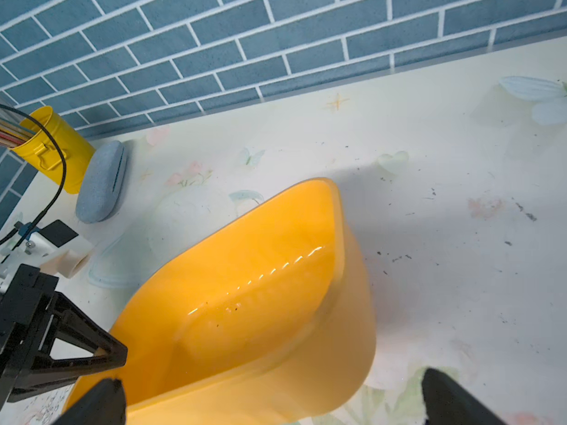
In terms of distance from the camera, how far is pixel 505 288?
0.894 feet

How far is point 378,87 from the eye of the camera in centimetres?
44.8

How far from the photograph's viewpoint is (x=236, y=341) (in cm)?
28.4

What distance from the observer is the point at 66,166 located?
1.547 ft

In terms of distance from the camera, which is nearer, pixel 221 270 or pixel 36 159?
pixel 221 270

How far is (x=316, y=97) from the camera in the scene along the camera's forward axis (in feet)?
1.575

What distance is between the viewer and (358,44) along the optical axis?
464 millimetres

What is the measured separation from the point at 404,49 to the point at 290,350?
461mm

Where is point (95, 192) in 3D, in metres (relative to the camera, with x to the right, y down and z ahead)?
(-0.297, -0.028, 0.470)

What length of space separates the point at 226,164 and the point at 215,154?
3.2 cm

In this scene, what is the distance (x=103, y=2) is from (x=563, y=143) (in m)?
0.602

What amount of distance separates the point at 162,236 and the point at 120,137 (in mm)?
294

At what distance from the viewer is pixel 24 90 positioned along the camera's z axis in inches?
23.62

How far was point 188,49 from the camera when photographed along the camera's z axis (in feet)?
1.614

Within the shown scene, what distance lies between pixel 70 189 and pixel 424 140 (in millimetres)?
584

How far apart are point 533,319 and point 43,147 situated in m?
0.641

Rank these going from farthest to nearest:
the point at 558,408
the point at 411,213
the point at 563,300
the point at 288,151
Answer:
the point at 288,151, the point at 411,213, the point at 563,300, the point at 558,408

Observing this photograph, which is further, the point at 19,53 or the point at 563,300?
the point at 19,53

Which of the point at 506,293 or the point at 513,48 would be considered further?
the point at 513,48

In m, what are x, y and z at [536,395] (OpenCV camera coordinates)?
(0.179, 0.121, 0.232)

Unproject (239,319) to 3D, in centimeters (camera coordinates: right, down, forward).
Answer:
(-4.4, 9.7, 29.9)

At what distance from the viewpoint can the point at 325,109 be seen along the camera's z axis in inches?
18.09

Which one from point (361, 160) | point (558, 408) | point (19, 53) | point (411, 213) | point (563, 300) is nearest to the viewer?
point (558, 408)
